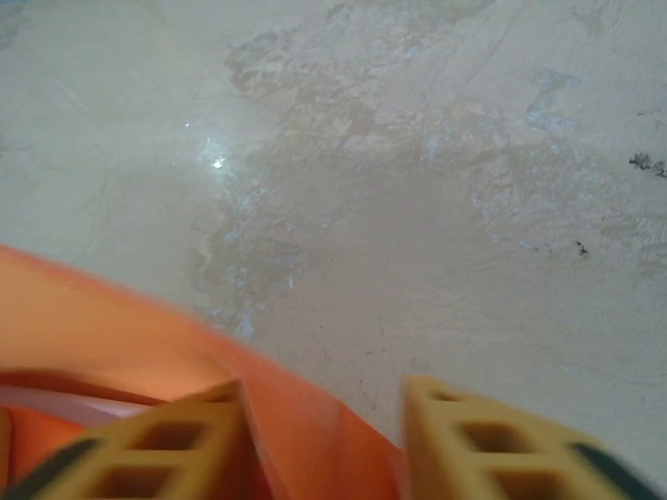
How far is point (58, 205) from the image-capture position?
1.221 feet

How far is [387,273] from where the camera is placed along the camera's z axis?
0.27 metres

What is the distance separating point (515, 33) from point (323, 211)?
0.21 meters

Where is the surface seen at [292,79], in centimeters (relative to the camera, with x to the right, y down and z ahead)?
(-3.4, -14.9, 36.2)

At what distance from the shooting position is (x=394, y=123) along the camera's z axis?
0.32 meters

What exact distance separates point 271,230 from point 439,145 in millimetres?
137

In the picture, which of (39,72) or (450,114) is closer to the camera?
(450,114)

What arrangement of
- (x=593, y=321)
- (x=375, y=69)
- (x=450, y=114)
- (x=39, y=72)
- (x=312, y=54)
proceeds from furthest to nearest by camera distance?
(x=39, y=72) > (x=312, y=54) > (x=375, y=69) > (x=450, y=114) > (x=593, y=321)

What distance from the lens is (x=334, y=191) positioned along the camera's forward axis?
0.30 metres

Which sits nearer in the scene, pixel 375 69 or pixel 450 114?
pixel 450 114

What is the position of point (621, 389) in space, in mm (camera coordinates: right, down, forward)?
(150, 73, 210)

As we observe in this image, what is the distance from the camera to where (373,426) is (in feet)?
0.76

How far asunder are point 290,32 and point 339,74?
0.08 meters

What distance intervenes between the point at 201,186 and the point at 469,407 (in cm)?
30.5

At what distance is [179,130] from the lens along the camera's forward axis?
37.2 cm

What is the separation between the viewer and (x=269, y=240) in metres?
0.30

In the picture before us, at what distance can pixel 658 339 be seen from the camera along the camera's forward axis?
0.706 ft
